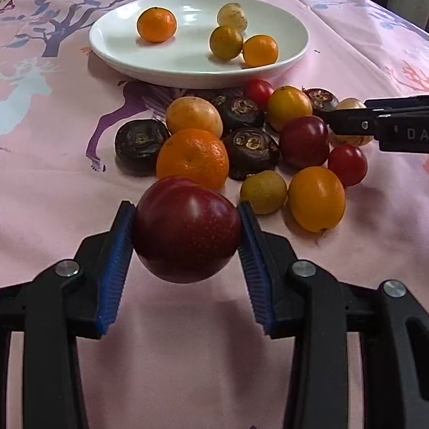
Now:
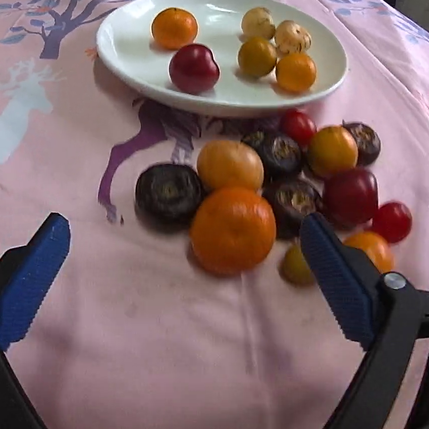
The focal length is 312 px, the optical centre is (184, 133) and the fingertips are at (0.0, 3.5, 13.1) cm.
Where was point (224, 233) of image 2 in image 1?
[179, 159]
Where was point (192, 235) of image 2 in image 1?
[156, 167]
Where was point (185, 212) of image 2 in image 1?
[154, 152]
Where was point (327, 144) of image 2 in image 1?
[281, 100]
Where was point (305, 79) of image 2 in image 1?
[267, 56]
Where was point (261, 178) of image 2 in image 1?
[220, 127]
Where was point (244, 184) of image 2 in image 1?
[200, 126]
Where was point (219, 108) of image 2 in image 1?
[187, 78]
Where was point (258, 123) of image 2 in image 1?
[223, 92]
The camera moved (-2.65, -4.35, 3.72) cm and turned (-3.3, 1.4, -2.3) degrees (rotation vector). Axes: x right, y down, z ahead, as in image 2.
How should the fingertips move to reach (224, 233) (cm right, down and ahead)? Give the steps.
Same point in image 1: (179, 159)
Lens distortion: small
Without the rotation = (179, 159) rotated by (3.3, -1.4, 2.3) degrees = (171, 141)
Shift in y = 141 − 233 = -92 px
Pixels from centre = 141 − 133 = 8 px
Depth = (focal length × move down − pixels from centre × move ahead) ÷ shift = (312 × (-4.35) − 8 × 3.72) ÷ (-92) = (-1357.2 − 29.76) ÷ (-92) = -1386.96 ÷ (-92) = 15.1 cm
Right of the camera ≈ 2.0 cm
Down from the camera ≈ 5.0 cm
Offset = (right, down, depth) − fingertips = (2.0, 5.0, 15.1) − (0.0, 3.5, 13.1) = (2.0, 1.5, 2.0) cm
Between the fingers? no
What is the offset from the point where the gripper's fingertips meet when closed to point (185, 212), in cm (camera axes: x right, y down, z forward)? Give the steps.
Same point in image 1: (154, 152)
Lens distortion: small
Without the rotation = (154, 152) rotated by (3.3, -1.4, 2.3) degrees = (146, 133)
Shift in y = 133 − 212 = -79 px
Pixels from centre = 133 − 133 = 0 px
Depth = (focal length × move down − pixels from centre × move ahead) ÷ shift = (312 × (-4.35) − 0 × 3.72) ÷ (-79) = (-1357.2 − 0) ÷ (-79) = -1357.2 ÷ (-79) = 17.2 cm
Right of the camera = (x − centre x) × depth ÷ focal length = (185 − 184) × 17.2 ÷ 312 = 0.1 cm
Down from the camera = (y − centre y) × depth ÷ focal length = (212 − 133) × 17.2 ÷ 312 = 4.4 cm
Offset = (right, down, depth) − fingertips = (0.1, 4.4, 17.2) − (0.0, 3.5, 13.1) = (0.1, 0.9, 4.1) cm
Between the fingers? no
